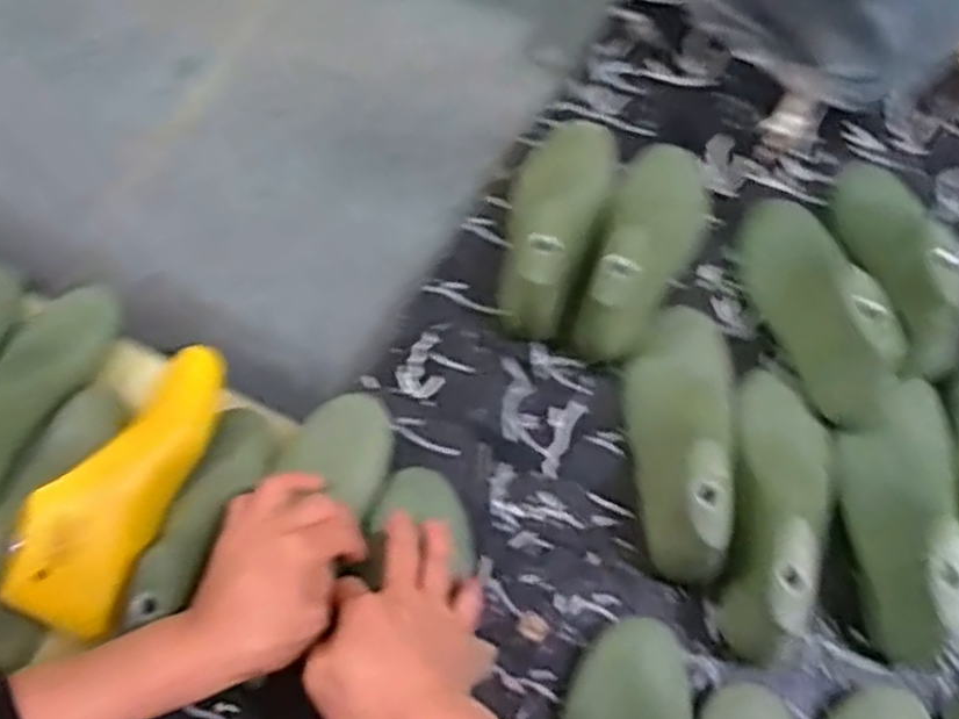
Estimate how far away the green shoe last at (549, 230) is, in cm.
71.6
